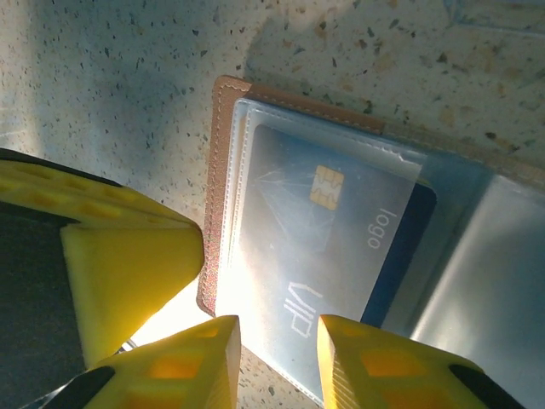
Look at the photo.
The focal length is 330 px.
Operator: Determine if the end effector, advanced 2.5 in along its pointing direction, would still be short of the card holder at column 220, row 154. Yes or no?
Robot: No.
